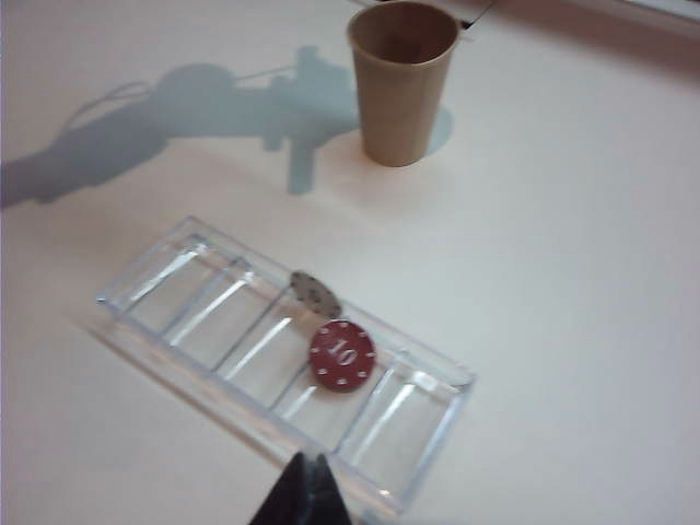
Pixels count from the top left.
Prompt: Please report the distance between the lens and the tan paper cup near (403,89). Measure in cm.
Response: about 33.4 cm

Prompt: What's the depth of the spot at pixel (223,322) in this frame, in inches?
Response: about 12.0 in

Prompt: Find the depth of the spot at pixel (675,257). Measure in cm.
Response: about 33.0 cm

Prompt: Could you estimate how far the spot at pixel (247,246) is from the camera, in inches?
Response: about 13.4 in

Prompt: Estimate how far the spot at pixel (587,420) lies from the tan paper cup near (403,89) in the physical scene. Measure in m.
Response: about 0.231 m

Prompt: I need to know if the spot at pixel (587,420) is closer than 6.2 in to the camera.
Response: nope

